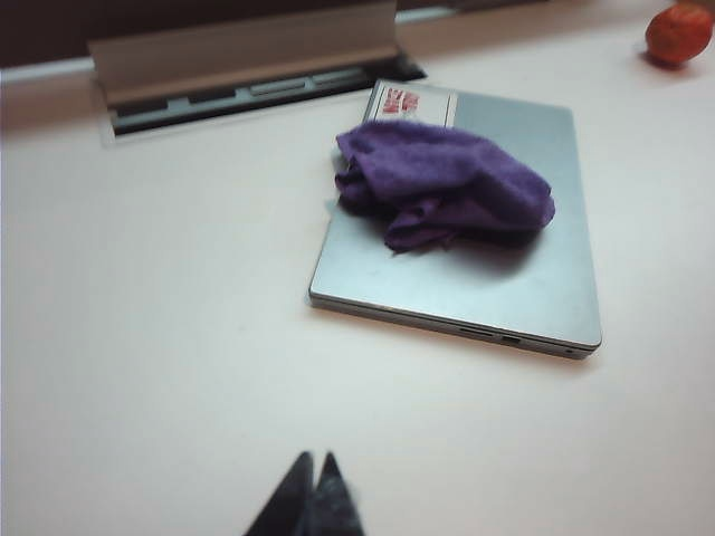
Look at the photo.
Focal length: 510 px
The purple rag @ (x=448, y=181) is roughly 6 inches across.
